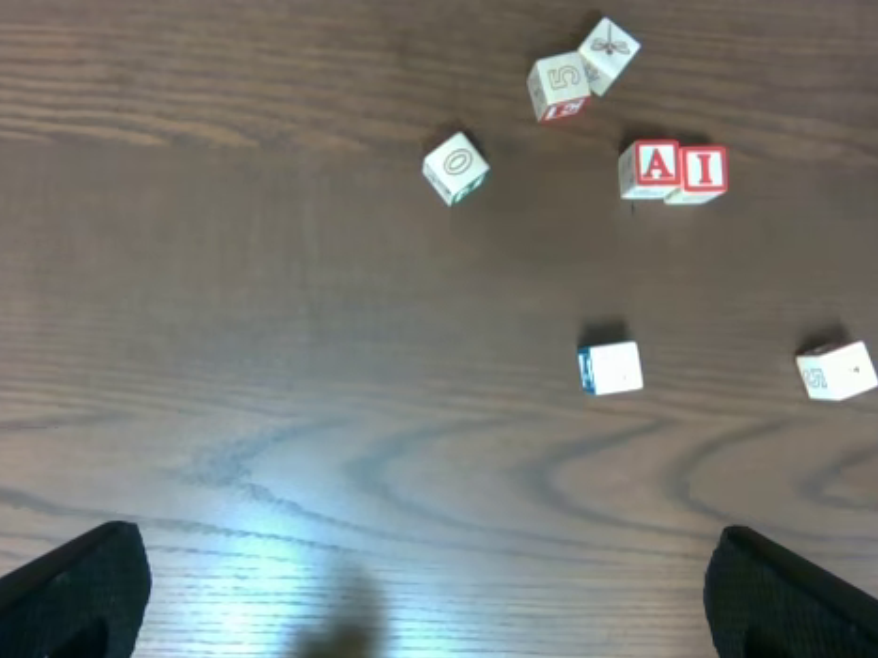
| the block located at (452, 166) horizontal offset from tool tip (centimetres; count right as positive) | 1.9 |
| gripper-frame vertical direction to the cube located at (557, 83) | up |
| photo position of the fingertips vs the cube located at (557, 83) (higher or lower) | lower |
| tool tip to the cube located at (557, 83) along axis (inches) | 13.8 |
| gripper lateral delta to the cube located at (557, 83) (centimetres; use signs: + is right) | 8.6 |
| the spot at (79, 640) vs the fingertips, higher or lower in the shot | lower |
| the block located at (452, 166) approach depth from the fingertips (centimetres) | 32.2 |
